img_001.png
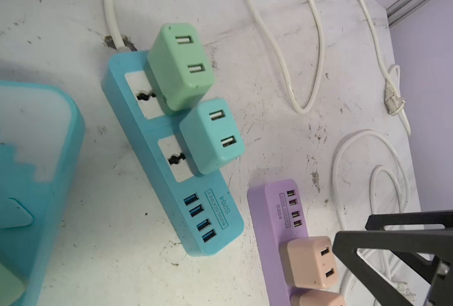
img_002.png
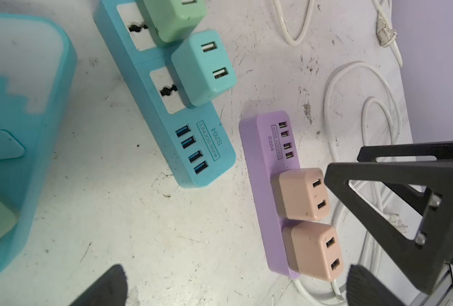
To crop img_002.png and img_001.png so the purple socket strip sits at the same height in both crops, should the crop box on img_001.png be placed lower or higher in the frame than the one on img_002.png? lower
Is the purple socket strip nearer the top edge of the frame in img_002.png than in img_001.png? yes
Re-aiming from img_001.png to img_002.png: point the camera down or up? down
